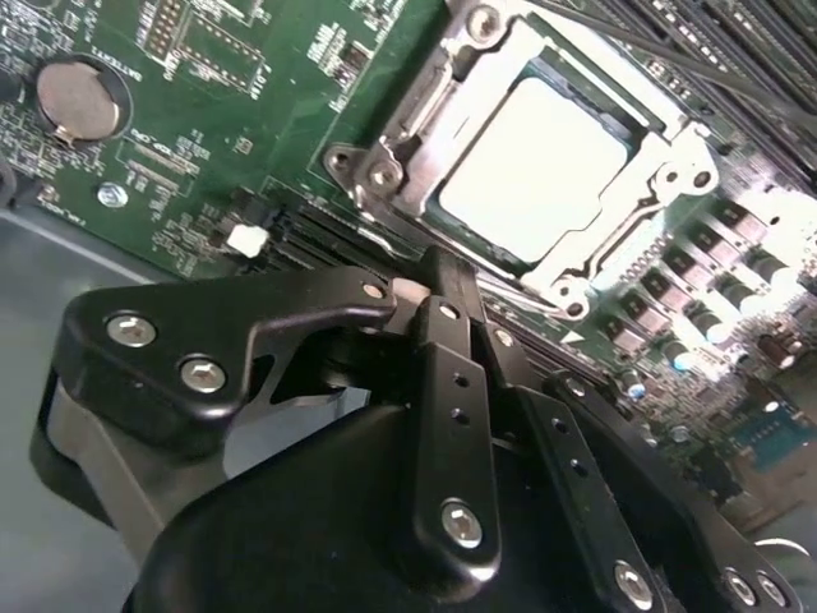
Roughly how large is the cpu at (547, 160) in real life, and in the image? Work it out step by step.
Real size ≈ 4.4 cm
Endpoints: (489, 241), (584, 111)
Size in pixels = √((584 - 489)² + (241 - 111)²) = 161 px
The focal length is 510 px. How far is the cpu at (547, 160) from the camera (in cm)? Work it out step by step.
Distance from the camera = focal length · real size / size in pixels = 510 · 4.4 / 161 = 13.9 cm
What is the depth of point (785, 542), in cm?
19.2
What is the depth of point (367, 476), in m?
0.072
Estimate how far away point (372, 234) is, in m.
0.161
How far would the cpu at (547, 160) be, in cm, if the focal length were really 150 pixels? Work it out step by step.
Distance from the camera = focal length · real size / size in pixels = 150 · 4.4 / 161 = 4.1 cm
